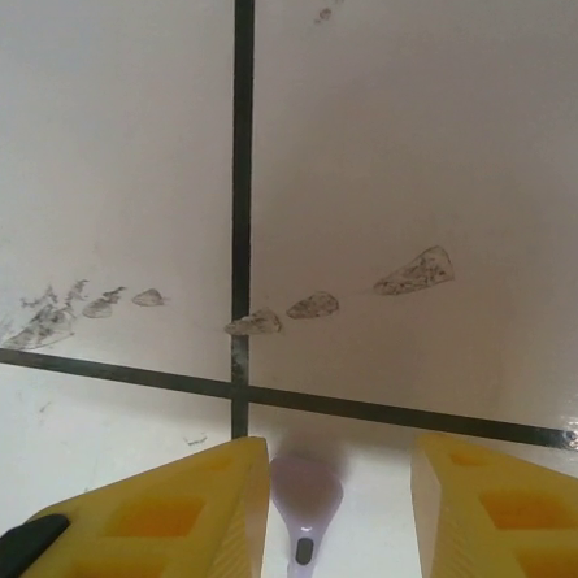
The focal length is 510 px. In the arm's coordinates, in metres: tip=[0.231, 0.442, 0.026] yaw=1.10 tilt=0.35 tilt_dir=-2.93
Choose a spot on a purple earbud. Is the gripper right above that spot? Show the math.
Purple earbud: at (305, 507)
Spot straight below the gripper: (353, 426)
Error right in the image ≈ -0.008 m
Error up in the image ≈ -0.014 m
Image right, in the arm's axes = (cos(yaw), sin(yaw)) = (cos(1.10), sin(1.10)) = (0.454, 0.891)
Image up, in the arm's axes = (-sin(yaw), cos(yaw)) = (-0.891, 0.454)
Move = error right × image right + error up × image up = -0.008 × (0.454, 0.891) + (-0.014) × (-0.891, 0.454) = (0.009, -0.013) m
Target = tip + move = (0.231, 0.442) + (0.009, -0.013) = (0.240, 0.429) m
Distance to move = √(0.009² + (-0.013)²) = 0.016 m
Lined up (within 0.02 m)? 0.016 < 0.02, so yes
